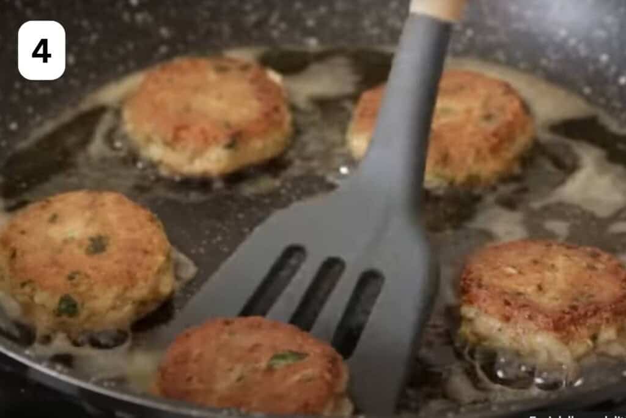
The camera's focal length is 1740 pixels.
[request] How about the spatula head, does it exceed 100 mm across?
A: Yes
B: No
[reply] B
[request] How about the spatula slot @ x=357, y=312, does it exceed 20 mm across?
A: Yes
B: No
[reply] B
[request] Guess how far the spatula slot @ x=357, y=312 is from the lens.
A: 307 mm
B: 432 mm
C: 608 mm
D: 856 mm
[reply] C
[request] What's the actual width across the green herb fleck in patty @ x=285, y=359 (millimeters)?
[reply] 5 mm.
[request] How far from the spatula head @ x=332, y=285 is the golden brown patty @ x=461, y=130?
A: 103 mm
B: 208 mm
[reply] A
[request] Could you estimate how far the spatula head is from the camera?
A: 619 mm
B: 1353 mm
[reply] A
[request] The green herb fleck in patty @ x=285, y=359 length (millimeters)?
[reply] 13 mm.
